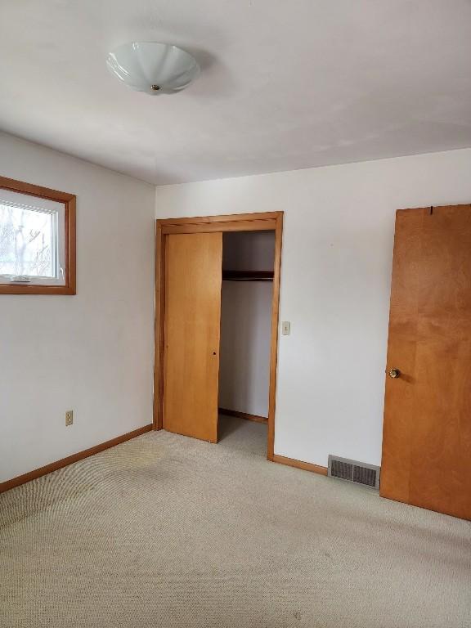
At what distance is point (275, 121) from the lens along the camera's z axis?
2150mm

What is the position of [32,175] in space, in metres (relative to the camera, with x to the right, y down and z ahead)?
(-1.41, -0.96, 2.65)

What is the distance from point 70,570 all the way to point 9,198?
7.42ft

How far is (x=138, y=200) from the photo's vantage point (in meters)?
3.53

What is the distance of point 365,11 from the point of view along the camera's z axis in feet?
4.17

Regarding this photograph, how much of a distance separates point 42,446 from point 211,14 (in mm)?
2855

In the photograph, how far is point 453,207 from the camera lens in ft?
7.91

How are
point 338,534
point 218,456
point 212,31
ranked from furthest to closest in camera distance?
point 218,456 → point 338,534 → point 212,31

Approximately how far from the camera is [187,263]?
3.65 meters

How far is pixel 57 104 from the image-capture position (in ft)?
6.61

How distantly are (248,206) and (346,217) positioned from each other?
85 centimetres

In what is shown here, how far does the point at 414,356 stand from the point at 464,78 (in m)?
1.62

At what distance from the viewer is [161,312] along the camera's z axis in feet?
12.4

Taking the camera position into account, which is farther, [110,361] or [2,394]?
[110,361]

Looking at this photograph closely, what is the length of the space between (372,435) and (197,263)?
2.09m

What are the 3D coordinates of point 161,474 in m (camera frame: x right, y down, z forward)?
(-0.57, 1.24, 2.93)

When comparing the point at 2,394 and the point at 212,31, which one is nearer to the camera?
the point at 212,31

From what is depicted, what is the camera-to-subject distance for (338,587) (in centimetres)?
187

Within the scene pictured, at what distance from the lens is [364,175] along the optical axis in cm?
278

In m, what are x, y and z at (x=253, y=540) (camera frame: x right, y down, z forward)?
(0.11, 1.30, 2.20)

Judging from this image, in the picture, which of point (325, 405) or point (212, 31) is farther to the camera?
point (325, 405)

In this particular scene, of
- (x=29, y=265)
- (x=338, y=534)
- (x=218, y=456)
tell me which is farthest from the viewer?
(x=218, y=456)

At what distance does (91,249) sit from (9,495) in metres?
1.86
